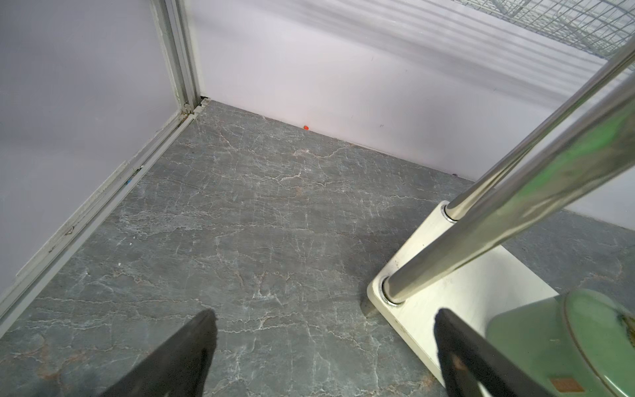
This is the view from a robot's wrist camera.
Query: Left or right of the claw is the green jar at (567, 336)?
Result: Right.
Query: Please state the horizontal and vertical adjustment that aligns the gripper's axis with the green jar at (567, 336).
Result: 7.2 in right, then 2.9 in down.
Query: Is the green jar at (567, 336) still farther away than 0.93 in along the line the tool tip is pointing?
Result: Yes.
